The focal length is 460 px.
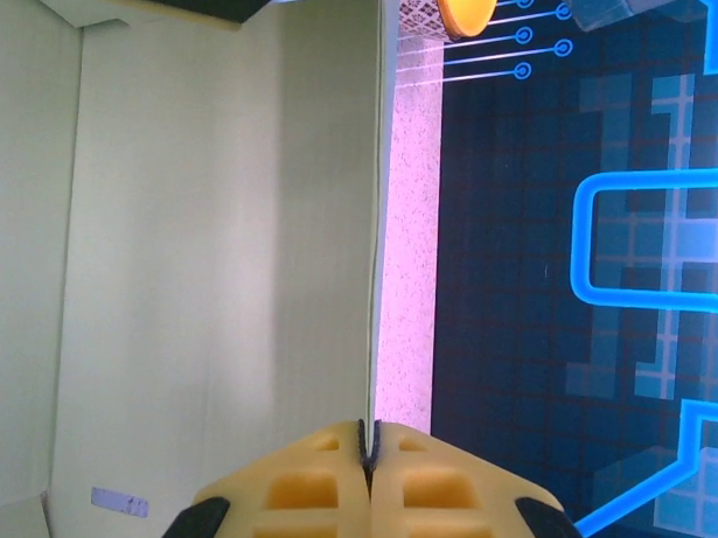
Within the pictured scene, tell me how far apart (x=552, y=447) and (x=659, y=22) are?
43.4 centimetres

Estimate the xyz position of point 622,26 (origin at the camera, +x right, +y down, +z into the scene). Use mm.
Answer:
(258, -237, 444)

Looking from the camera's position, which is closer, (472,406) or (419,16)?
(419,16)

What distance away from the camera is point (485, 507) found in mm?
60

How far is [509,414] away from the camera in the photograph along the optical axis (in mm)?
494

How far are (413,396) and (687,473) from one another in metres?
0.272

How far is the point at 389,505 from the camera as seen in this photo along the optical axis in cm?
6.0

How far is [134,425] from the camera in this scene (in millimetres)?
180

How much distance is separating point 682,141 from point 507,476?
48.1 centimetres

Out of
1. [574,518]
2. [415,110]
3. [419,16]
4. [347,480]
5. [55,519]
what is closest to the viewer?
[347,480]

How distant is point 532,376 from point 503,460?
0.332ft

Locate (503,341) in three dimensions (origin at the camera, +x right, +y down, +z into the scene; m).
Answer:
(0.158, 0.079, 0.495)

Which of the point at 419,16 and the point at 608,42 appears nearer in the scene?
the point at 419,16

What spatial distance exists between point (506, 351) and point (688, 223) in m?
0.213

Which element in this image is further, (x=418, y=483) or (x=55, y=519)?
(x=55, y=519)

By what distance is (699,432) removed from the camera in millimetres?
425

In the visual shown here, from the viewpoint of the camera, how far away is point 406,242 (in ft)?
1.394

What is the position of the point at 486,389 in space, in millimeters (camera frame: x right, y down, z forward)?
(142, 134, 504)

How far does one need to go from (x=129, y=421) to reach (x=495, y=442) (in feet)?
1.390

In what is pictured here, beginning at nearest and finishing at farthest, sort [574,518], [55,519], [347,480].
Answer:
1. [347,480]
2. [55,519]
3. [574,518]

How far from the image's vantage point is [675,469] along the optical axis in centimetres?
43.4

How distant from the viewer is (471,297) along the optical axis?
50.8 cm

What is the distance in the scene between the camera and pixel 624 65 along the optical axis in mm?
444
